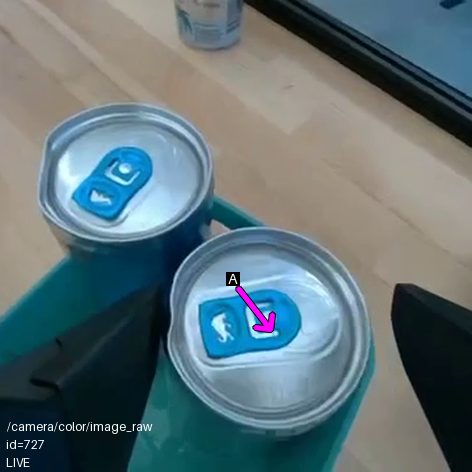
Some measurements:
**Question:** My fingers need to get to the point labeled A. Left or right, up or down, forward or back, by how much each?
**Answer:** That's 0.4 cm left, 0.4 cm down and 0.5 cm back.

